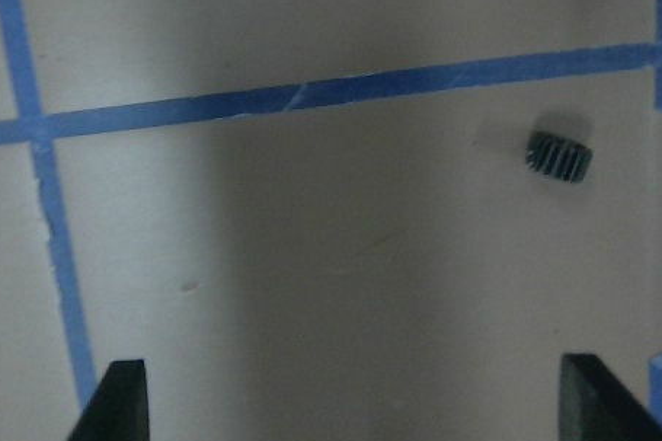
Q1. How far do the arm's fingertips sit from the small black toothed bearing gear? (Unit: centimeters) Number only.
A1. 13.5

